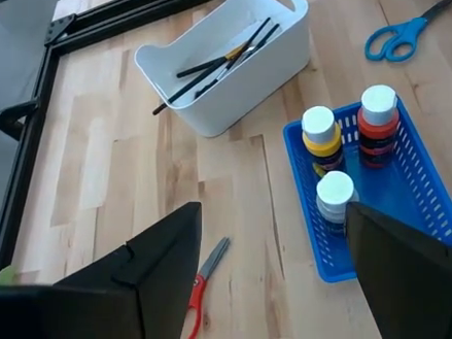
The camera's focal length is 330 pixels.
finger alignment to the red scissors at 211,263 (cm; positive means right and down): (-4.6, 16.9)
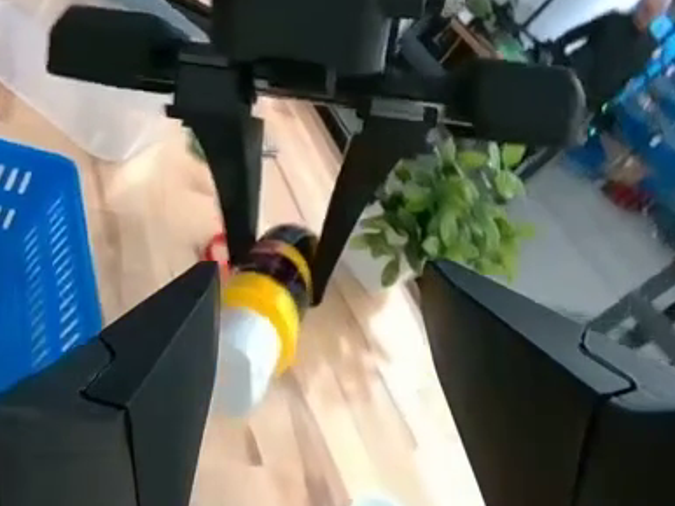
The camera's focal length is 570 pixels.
finger alignment to the bottle at 266,293 (cm; use signs: + is right and down): (-1.5, 3.6)
